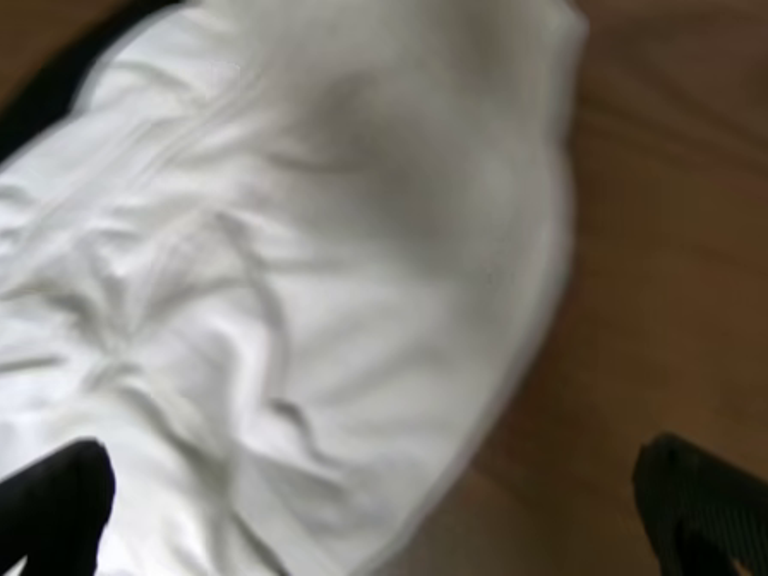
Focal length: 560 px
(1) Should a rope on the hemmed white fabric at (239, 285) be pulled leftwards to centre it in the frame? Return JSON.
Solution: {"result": "no"}
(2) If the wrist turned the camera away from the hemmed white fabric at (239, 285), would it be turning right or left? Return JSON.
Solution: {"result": "right"}
